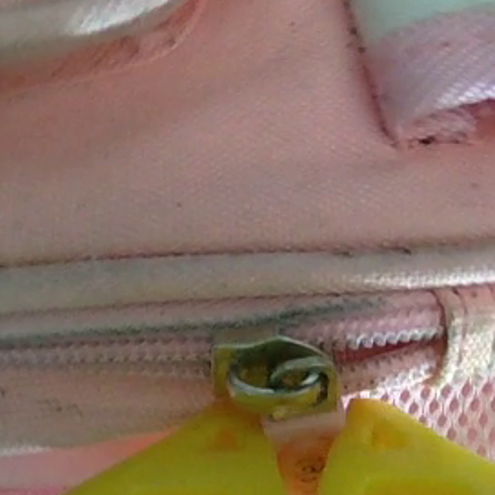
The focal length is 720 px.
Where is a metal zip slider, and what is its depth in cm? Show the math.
Location: (281, 379)
Endpoints: (212, 374), (337, 374)
Size in pixels = 337 - 212 = 125 px
Physical size ≈ 1.5 cm
Distance = focal length × physical size / size in pixels = 720 × 1.5 / 125 = 8.6 cm
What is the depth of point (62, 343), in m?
0.083
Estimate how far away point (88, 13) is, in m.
0.078
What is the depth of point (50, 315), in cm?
8.0
